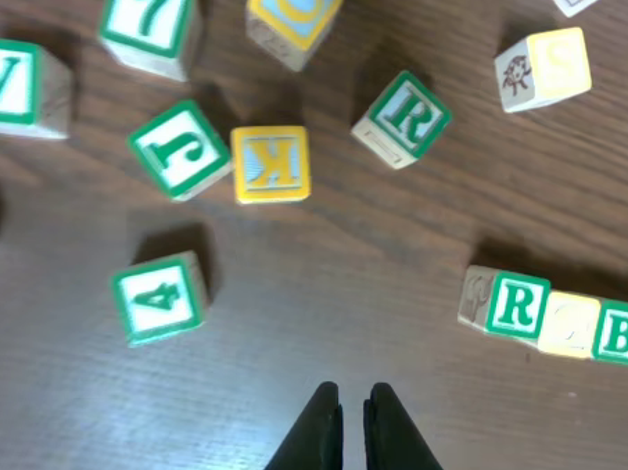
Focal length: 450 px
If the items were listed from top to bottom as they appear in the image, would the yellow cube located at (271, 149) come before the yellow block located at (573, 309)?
yes

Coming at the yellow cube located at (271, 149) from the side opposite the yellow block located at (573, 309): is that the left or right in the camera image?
left

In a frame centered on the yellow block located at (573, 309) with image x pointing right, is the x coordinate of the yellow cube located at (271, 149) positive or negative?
negative

